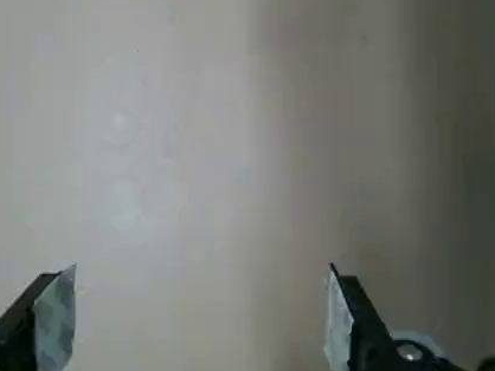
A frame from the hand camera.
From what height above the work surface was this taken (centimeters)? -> 49.2
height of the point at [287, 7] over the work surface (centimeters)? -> 0.0
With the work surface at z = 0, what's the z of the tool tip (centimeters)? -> 35.2
